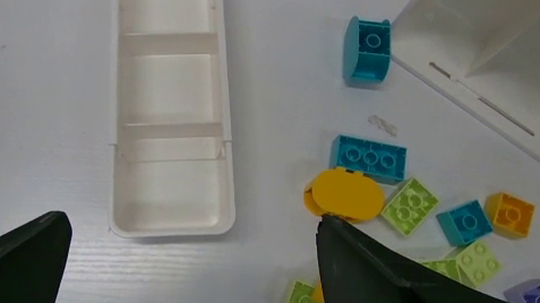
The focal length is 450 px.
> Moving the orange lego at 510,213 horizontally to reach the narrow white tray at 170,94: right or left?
left
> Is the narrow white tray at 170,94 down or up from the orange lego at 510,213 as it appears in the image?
up
